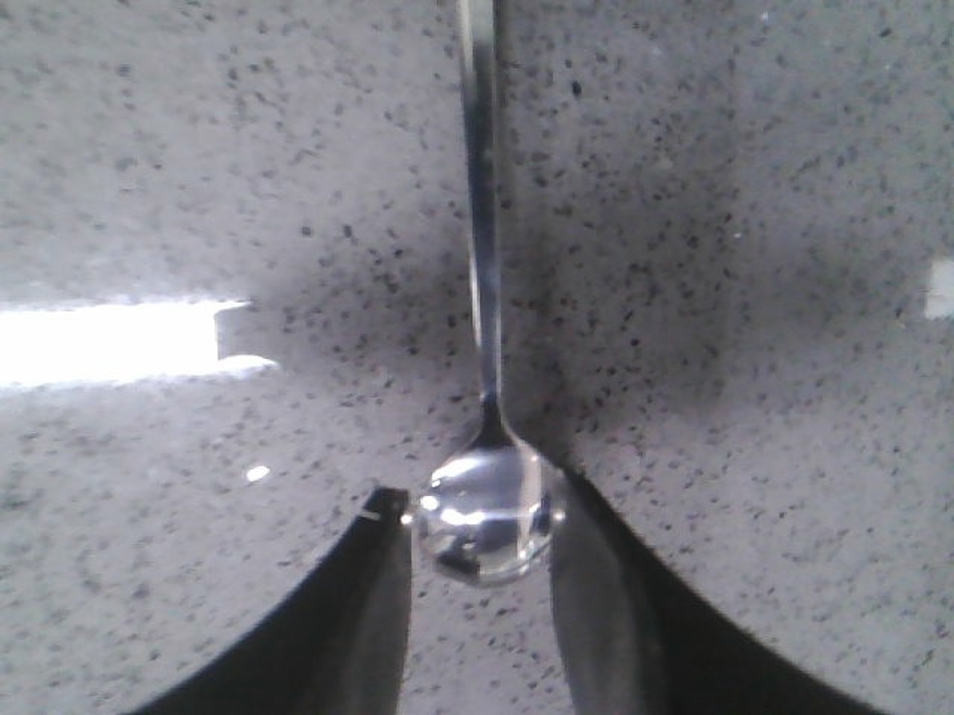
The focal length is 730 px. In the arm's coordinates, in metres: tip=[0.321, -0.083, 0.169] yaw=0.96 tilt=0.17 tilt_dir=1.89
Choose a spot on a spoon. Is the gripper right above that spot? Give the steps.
Spoon: pixel (485, 505)
Where the gripper would land: (462, 416)
Offset right in the picture ≈ 0.005 m
Offset up in the picture ≈ -0.021 m
Picture right, in the arm's axes = (cos(yaw), sin(yaw)) = (cos(0.96), sin(0.96)) = (0.574, 0.819)
Picture up, in the arm's axes = (-sin(yaw), cos(yaw)) = (-0.819, 0.574)
Move = offset right · picture right + offset up · picture up = 0.005 · (0.574, 0.819) + (-0.021) · (-0.819, 0.574) = (0.020, -0.008) m
New position = tip + move = (0.321, -0.083) + (0.020, -0.008) = (0.341, -0.091) m
Length of the move = √(0.020² + (-0.008)²) = 0.022 m
Lined up (within 0.02 m)? 0.022 ≥ 0.02, so no
